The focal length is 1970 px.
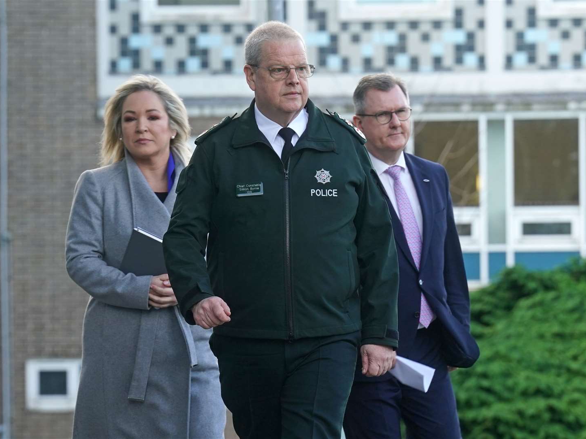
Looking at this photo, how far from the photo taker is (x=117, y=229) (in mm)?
8873

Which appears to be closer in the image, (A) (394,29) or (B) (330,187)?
(B) (330,187)

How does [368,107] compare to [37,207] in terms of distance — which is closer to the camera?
[368,107]

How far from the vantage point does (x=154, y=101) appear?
918 cm

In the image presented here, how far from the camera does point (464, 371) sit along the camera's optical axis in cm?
1983

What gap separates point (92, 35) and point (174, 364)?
64.2 feet

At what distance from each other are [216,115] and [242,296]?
2096 centimetres

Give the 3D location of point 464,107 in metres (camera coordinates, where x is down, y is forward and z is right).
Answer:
(-1.58, 27.66, 2.42)

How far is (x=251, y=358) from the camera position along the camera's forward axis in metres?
6.96

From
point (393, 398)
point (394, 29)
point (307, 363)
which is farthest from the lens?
point (394, 29)

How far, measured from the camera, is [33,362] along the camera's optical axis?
92.3ft

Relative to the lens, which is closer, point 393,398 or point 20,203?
point 393,398

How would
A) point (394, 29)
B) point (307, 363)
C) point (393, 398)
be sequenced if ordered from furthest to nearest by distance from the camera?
point (394, 29) → point (393, 398) → point (307, 363)

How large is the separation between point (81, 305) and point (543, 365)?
9.86 m

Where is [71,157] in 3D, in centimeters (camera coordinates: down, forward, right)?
(-89, 2805, -316)

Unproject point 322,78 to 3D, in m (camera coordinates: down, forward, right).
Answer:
(-1.96, 27.36, 0.42)

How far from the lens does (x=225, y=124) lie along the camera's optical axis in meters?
7.38

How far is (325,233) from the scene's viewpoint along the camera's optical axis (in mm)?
6953

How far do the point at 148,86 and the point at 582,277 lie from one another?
56.1ft

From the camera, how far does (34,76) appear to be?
91.9 ft

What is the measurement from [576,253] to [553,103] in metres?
2.13

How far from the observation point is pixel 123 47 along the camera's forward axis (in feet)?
91.1

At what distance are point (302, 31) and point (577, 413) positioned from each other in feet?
34.1
